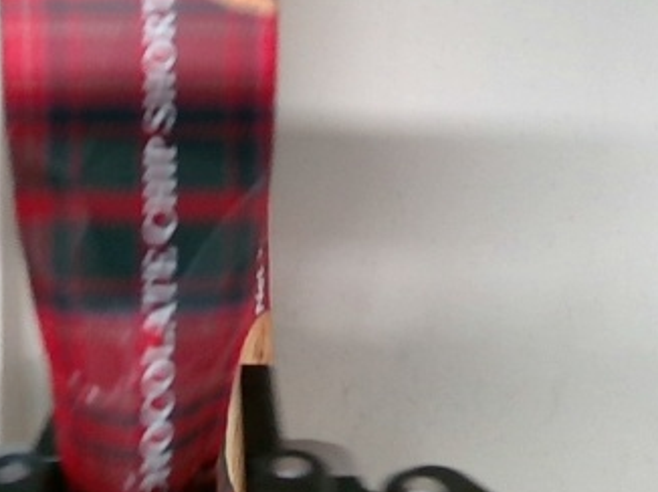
Operator: Find the distance between the box at (146,158) and the camera.
Options: 58 mm | 33 mm | 103 mm | 19 mm
Robot: 103 mm
Operator: Gripper-frame vertical error to the box at (146,158)?
Options: down by 60 mm | up by 60 mm
Robot: up by 60 mm
